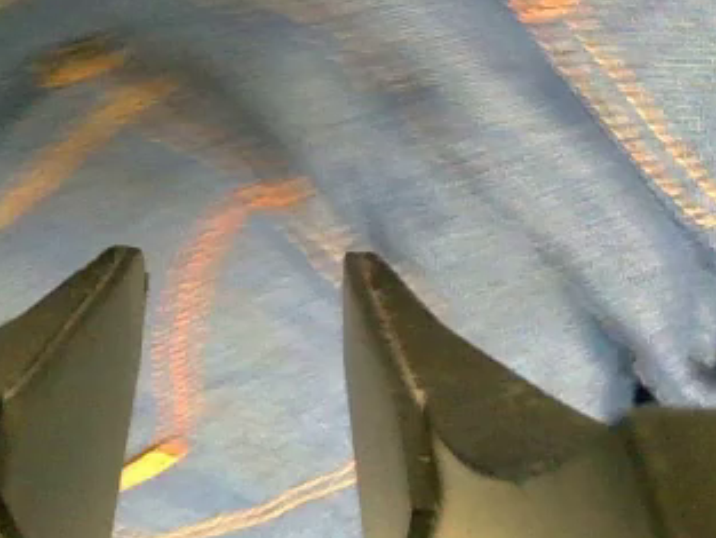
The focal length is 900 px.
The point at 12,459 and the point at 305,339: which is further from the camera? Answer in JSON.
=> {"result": "point at 305,339"}
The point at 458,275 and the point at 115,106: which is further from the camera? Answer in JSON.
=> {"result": "point at 458,275"}
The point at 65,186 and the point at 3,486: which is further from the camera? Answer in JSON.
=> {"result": "point at 65,186"}
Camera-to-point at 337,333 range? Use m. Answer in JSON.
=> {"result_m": 0.223}
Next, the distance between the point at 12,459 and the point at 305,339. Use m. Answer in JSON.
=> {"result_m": 0.147}
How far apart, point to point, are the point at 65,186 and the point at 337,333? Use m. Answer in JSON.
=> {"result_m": 0.080}
